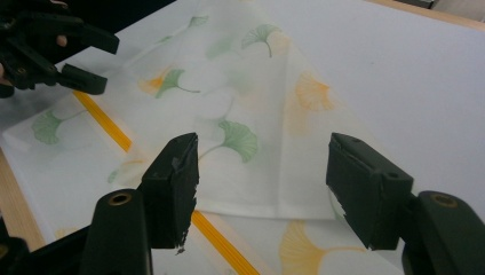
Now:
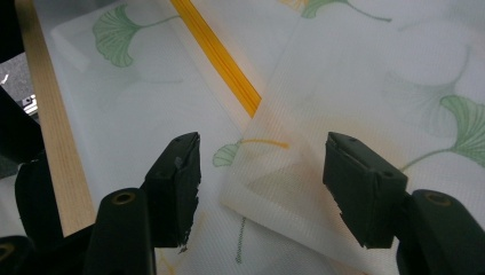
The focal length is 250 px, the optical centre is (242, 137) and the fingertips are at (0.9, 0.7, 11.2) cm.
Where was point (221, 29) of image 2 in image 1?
[111, 112]
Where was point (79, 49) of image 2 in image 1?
[23, 140]
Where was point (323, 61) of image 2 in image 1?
[165, 118]
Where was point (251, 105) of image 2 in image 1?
[126, 146]
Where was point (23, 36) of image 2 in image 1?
out of view
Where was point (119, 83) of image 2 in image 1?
[51, 153]
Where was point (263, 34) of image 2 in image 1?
[134, 110]
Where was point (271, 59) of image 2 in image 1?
[138, 121]
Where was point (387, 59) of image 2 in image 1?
[196, 110]
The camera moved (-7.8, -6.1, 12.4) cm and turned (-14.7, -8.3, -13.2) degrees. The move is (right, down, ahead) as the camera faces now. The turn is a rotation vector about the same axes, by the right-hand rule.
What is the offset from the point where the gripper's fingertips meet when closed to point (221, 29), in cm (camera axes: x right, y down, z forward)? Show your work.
Same point in image 1: (111, 112)
Lens distortion: small
With the camera's turn undone = (111, 112) rotated by (14.7, 8.3, 13.2) degrees = (163, 22)
Disparity in x = 163 − 221 = -58 px
Pixels from centre = 163 − 242 = -79 px
Depth = (focal length × move right − pixels from centre × move ahead) ÷ disparity = (250 × (-7.8) − (-79) × 12.4) ÷ (-58) = (-1950 − (-979.6)) ÷ (-58) = -970.4 ÷ (-58) = 16.7 cm
Right of the camera = (x − centre x) × depth ÷ focal length = (221 − 242) × 16.7 ÷ 250 = -1.4 cm
Down from the camera = (y − centre y) × depth ÷ focal length = (29 − 137) × 16.7 ÷ 250 = -7.2 cm
Offset = (right, down, depth) − fingertips = (-1.4, -7.2, 16.7) − (0.9, 0.7, 11.2) = (-2.3, -7.9, 5.5) cm
Between the fingers? no
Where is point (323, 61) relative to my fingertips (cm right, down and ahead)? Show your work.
Same point in image 1: (165, 118)
Lens distortion: small
With the camera's turn undone = (165, 118) rotated by (14.7, 8.3, 13.2) degrees = (214, 39)
Disparity in x = 214 − 323 = -109 px
Pixels from centre = 214 − 242 = -28 px
Depth = (focal length × move right − pixels from centre × move ahead) ÷ disparity = (250 × (-7.8) − (-28) × 12.4) ÷ (-109) = (-1950 − (-347.2)) ÷ (-109) = -1602.8 ÷ (-109) = 14.7 cm
Right of the camera = (x − centre x) × depth ÷ focal length = (323 − 242) × 14.7 ÷ 250 = 4.8 cm
Down from the camera = (y − centre y) × depth ÷ focal length = (61 − 137) × 14.7 ÷ 250 = -4.5 cm
Offset = (right, down, depth) − fingertips = (4.8, -4.5, 14.7) − (0.9, 0.7, 11.2) = (3.9, -5.2, 3.5) cm
Between the fingers? no
